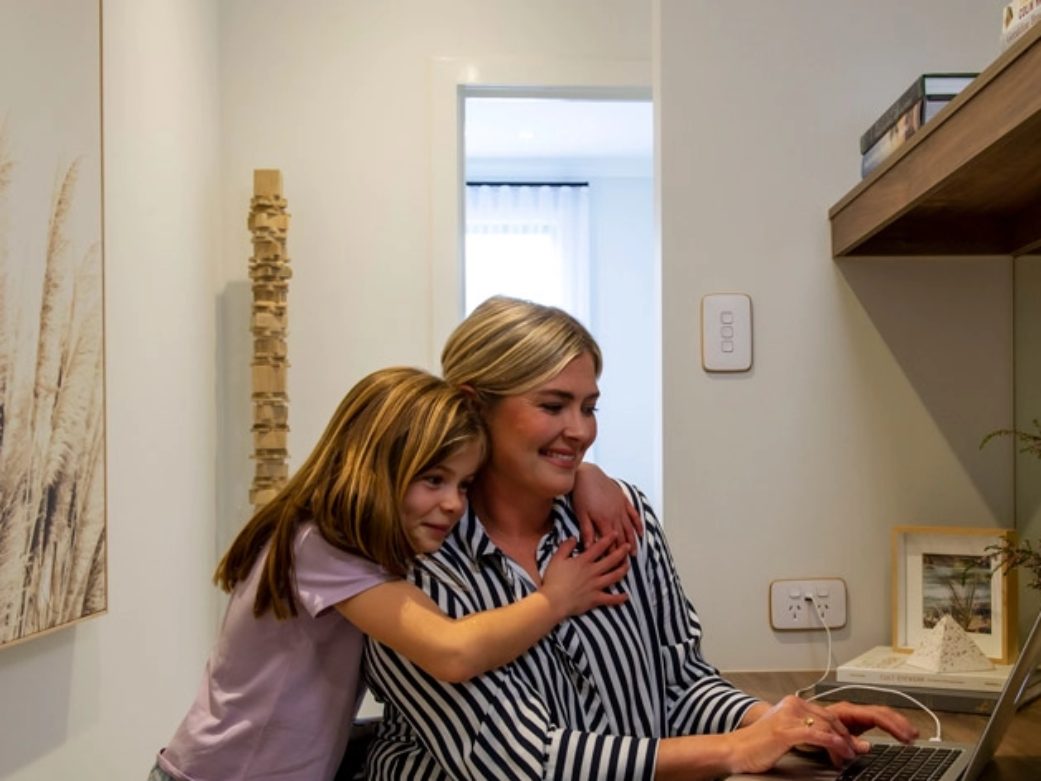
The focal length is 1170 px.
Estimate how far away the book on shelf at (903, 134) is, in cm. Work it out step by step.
Edge pixels: (861, 176), (952, 96)
Physical span ≈ 18.1 cm
Span in the image = √((952 − 861)² + (176 − 96)²) = 121 px
Depth = focal length × physical span / span in the image = 1170 × 18.1 / 121 = 175.0 cm
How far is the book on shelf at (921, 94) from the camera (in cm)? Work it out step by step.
Edge pixels: (859, 147), (977, 74)
Physical span ≈ 19.7 cm
Span in the image = √((977 − 859)² + (147 − 74)²) = 139 px
Depth = focal length × physical span / span in the image = 1170 × 19.7 / 139 = 165.8 cm
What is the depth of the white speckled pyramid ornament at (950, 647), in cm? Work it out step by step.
Edge pixels: (907, 662), (991, 662)
Physical span ≈ 13.5 cm
Span in the image = 991 − 907 = 84 px
Depth = focal length × physical span / span in the image = 1170 × 13.5 / 84 = 188.0 cm
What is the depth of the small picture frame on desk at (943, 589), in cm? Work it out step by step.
Edge pixels: (994, 528), (994, 663)
Physical span ≈ 23.5 cm
Span in the image = 663 − 528 = 135 px
Depth = focal length × physical span / span in the image = 1170 × 23.5 / 135 = 203.7 cm
